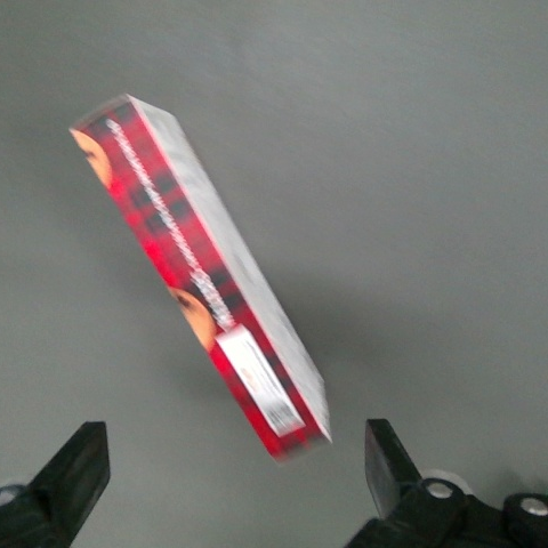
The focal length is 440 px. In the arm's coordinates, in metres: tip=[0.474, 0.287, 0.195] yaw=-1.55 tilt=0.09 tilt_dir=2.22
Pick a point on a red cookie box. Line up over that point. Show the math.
Red cookie box: at (201, 275)
Where the gripper would land: (257, 328)
Gap right in the picture ~ -0.032 m
Gap up in the picture ~ 0.033 m
Picture right, in the arm's axes = (cos(yaw), sin(yaw)) = (cos(-1.55), sin(-1.55)) = (0.021, -1.000)
Picture up, in the arm's axes = (-sin(yaw), cos(yaw)) = (1.000, 0.021)
Move = gap right * picture right + gap up * picture up = -0.032 * (0.021, -1.000) + 0.033 * (1.000, 0.021) = (0.032, 0.033) m
New position = tip + move = (0.474, 0.287) + (0.032, 0.033) = (0.506, 0.320) m
Length of the move = sqrt(0.032**2 + 0.033**2) = 0.046 m
Lined up to begin with (within 0.02 m)? 0.046 >= 0.02, so no
